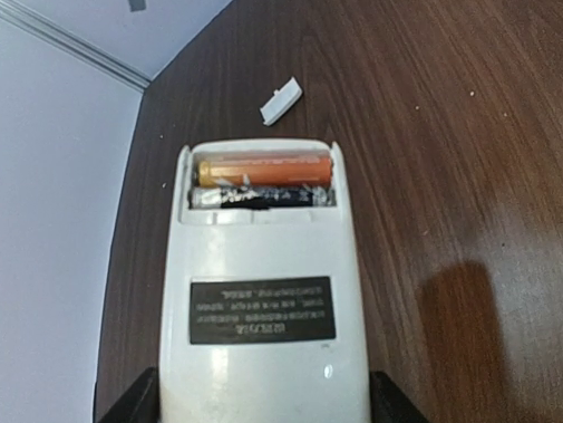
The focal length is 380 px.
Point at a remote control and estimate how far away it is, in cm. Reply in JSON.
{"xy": [263, 387], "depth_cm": 8.1}
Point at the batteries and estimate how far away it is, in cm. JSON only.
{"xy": [263, 169], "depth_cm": 12.0}
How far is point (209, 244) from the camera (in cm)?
10.2
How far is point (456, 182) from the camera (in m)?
0.208
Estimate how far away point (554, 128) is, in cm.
16.8
